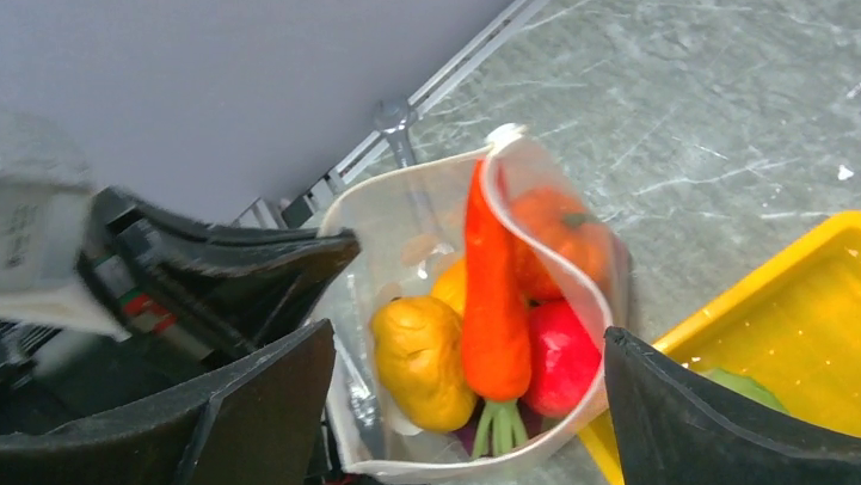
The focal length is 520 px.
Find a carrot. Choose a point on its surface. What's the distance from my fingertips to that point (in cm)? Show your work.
Where the fingertips would meet: pixel (465, 334), depth ≈ 14.9 cm
Carrot: pixel (496, 325), depth ≈ 28.9 cm
Forward = object depth − fingertip depth = 28.9 − 14.9 = 14.0 cm
Right of the fingertips ≈ 1.2 cm
Down from the fingertips ≈ 1.3 cm
Distance = √(forward² + right² + down²) = √(14.0² + 1.2² + 1.3²) = 14.1 cm
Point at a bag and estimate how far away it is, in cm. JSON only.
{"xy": [400, 208], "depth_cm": 31.1}
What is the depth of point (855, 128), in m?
0.41
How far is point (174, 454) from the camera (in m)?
0.07
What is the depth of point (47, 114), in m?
0.41
